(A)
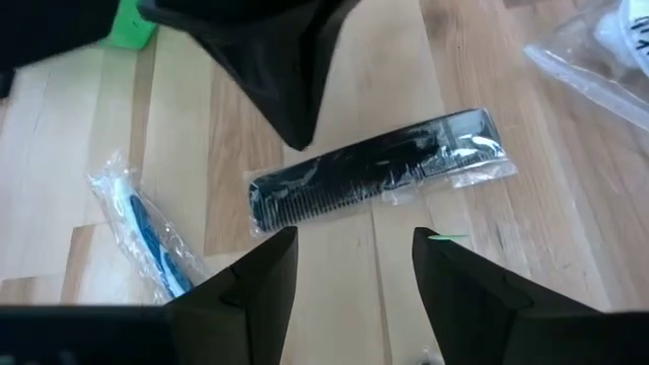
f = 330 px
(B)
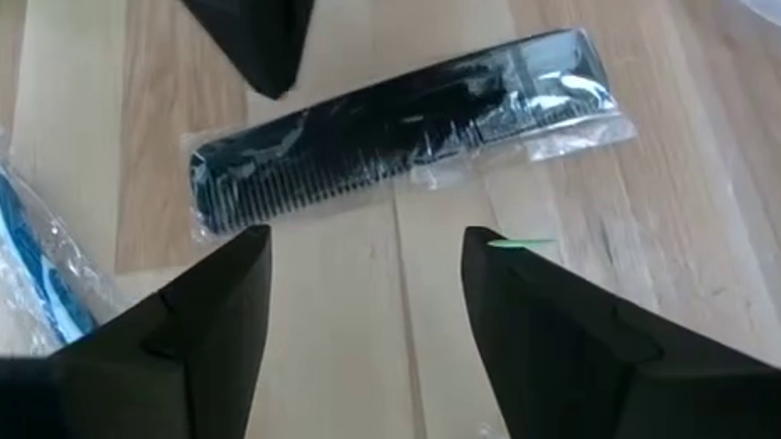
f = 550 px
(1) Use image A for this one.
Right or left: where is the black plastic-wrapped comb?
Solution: right
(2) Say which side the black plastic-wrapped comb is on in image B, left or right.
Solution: right
